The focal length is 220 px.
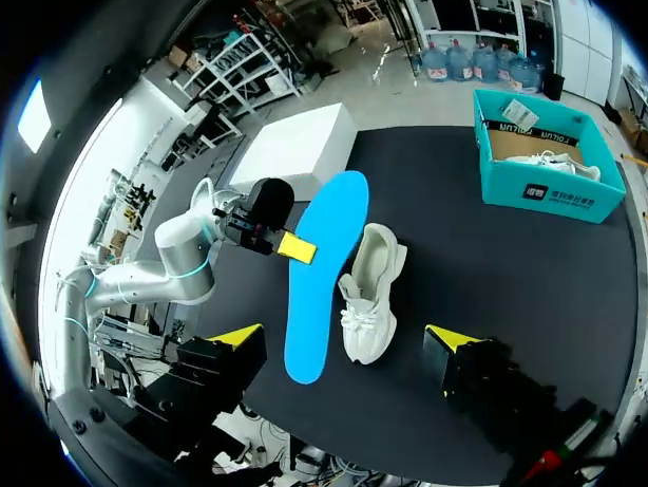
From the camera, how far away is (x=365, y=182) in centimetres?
25.5

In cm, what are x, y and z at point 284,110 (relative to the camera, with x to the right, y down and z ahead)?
(-64.8, -202.9, 292.9)

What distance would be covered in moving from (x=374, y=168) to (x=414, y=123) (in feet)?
4.77

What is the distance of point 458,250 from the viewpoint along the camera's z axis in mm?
426

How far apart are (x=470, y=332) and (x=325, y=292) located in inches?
13.30

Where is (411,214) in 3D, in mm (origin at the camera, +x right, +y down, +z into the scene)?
(214, -72, 515)

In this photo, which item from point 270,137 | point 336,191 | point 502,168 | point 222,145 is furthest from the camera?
point 222,145

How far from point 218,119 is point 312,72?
174.3 centimetres

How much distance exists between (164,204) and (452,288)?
223.9 centimetres

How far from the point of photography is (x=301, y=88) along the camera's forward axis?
9.026 ft

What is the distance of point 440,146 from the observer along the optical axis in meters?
0.55

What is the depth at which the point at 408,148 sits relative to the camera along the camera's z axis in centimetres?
59.5

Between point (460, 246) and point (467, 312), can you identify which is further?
point (460, 246)

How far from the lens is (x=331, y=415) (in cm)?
40.8

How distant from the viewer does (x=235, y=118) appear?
390.0cm

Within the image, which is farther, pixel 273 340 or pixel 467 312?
pixel 273 340

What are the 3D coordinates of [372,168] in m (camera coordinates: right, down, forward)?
(0.141, -0.227, 0.631)

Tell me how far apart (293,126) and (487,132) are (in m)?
0.59

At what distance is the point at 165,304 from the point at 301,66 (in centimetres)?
335.1

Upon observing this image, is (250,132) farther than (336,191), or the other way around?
(250,132)

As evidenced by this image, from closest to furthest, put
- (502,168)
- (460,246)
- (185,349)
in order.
(185,349)
(502,168)
(460,246)

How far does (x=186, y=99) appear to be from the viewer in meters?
3.31

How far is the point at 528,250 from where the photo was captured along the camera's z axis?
336mm
